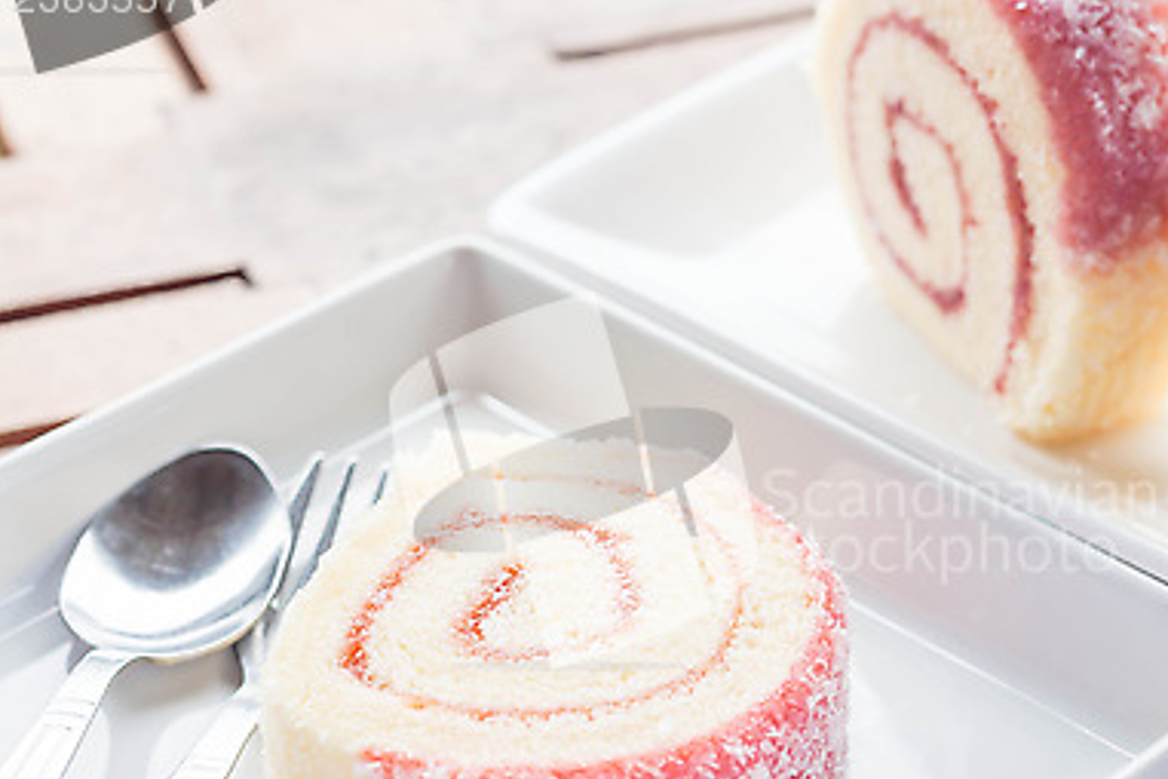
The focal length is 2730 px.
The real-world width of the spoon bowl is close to 3.3 centimetres.
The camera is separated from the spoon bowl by 37.2 centimetres.
